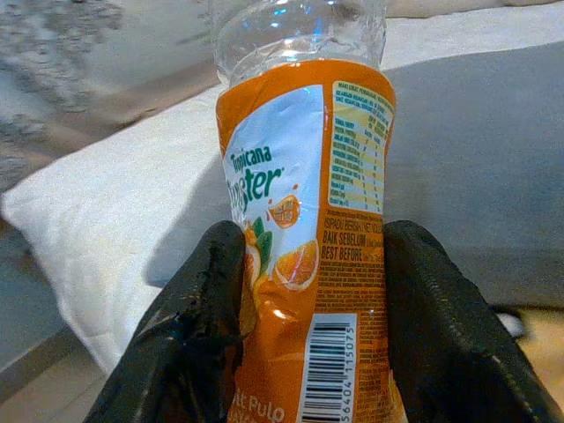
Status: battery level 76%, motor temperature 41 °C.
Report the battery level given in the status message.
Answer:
The battery level is 76%.
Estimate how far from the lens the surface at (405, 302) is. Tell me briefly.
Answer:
I'd say 3.0 inches.
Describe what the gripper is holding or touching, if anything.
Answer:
The gripper is holding a clear bottle with an orange Tropicana Twister label.
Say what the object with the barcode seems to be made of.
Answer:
Clear plastic with a printed label
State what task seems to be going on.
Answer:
The gripper seems to be picking up or moving a drink bottle.
